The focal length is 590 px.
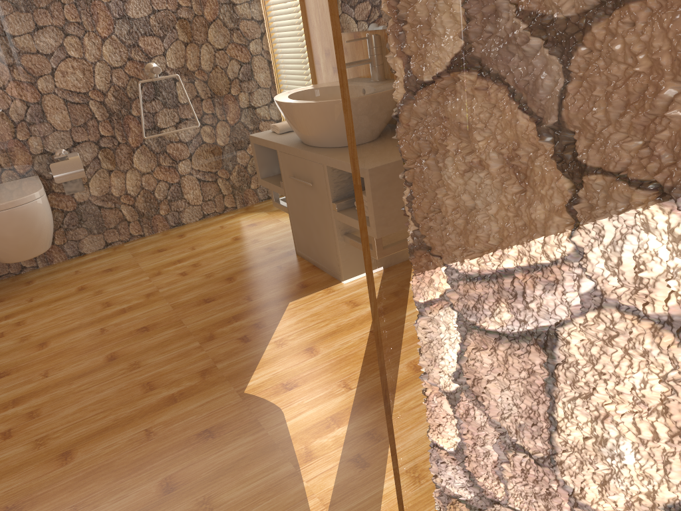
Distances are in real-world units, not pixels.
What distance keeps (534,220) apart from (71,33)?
325 cm

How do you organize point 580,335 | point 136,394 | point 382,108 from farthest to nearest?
point 136,394, point 382,108, point 580,335

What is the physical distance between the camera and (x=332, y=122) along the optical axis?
2.35 metres

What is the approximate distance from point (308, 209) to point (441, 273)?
7.03ft

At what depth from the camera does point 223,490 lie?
154cm

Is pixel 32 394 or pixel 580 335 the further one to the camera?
pixel 32 394

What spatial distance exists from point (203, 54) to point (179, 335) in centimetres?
183

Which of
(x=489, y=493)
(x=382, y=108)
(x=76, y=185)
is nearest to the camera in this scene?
(x=382, y=108)

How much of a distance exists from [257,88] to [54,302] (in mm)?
1714

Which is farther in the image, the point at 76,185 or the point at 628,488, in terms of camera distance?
the point at 76,185

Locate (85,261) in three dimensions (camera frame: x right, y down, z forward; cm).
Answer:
(-143, 3, 331)

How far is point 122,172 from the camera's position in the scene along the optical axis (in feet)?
11.0

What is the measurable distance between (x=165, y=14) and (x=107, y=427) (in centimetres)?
234

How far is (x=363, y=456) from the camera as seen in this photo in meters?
1.58

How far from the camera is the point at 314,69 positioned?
3.24 m

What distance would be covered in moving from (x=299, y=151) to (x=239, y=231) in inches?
39.4

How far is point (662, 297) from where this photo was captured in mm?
339

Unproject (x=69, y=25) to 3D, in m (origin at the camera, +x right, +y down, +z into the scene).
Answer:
(-1.40, -1.18, 3.04)

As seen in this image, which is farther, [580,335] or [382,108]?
[382,108]

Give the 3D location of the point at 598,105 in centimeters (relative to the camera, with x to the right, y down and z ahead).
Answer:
(15, -9, 34)

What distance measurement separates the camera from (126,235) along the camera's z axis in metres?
3.47

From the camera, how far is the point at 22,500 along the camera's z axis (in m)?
1.61

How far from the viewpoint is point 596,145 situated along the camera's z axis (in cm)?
35
